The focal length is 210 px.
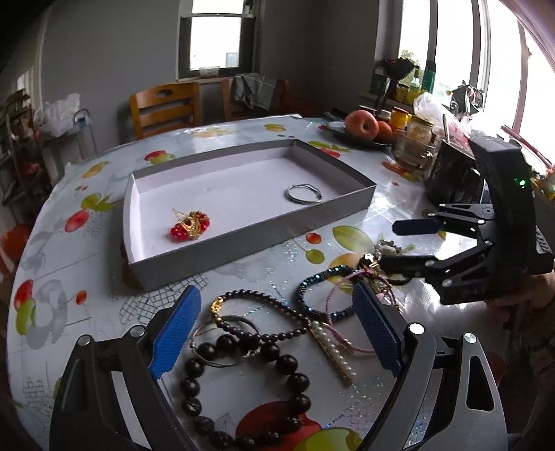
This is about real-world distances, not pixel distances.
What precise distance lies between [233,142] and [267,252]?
334mm

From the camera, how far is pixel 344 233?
0.235 metres

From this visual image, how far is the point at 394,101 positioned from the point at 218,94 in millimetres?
984

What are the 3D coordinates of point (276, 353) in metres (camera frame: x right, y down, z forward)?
(-0.001, 0.081, 0.123)

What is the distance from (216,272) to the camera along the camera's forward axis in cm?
18.3

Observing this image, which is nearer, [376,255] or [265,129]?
[376,255]

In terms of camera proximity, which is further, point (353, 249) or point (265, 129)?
point (265, 129)

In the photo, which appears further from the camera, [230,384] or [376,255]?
[376,255]

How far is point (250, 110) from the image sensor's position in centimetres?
111.1

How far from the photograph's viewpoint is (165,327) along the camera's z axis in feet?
0.236

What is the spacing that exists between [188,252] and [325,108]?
1380mm

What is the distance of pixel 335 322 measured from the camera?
0.499 ft

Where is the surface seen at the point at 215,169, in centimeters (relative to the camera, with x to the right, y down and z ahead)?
(-9.9, -9.5, 32.1)

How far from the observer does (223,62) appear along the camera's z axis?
1.057 meters

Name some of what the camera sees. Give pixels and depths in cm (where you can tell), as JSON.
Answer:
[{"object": "wire bangle", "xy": [304, 193]}, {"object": "pearl clip", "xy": [331, 350], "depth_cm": 13.1}, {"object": "small bead strand", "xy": [264, 312]}, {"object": "blue bracelet", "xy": [323, 291]}, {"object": "tray", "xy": [250, 239], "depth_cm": 18.5}, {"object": "desk", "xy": [62, 250]}]

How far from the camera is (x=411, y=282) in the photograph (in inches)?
7.21

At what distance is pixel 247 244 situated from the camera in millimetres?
187

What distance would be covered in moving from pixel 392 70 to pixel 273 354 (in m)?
1.235
